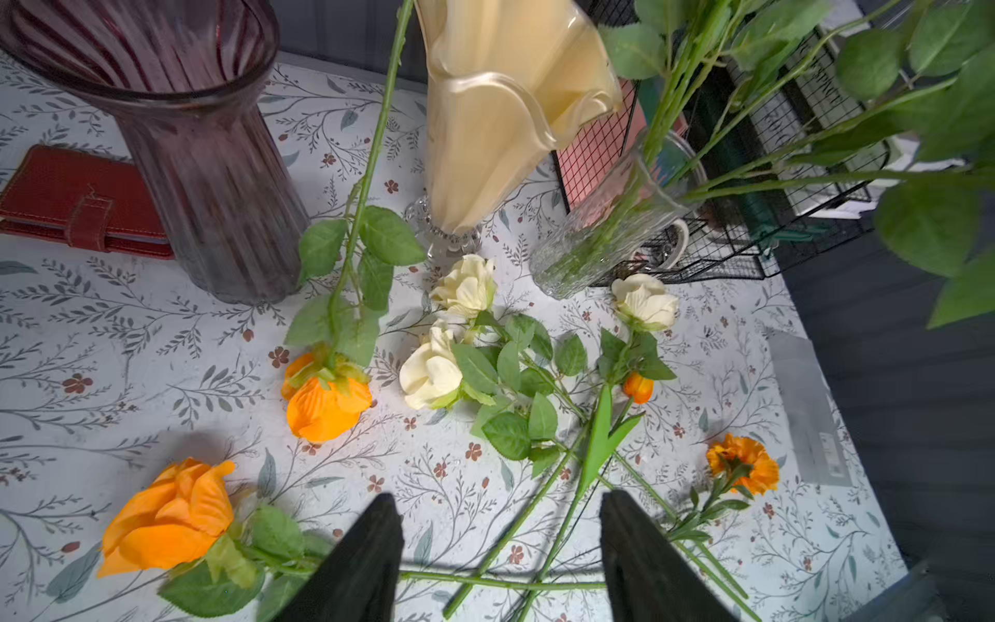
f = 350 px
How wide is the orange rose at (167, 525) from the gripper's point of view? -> 5.3 centimeters
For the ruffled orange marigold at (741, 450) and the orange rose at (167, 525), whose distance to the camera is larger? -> The ruffled orange marigold
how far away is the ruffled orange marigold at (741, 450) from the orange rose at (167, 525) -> 54.9 centimeters
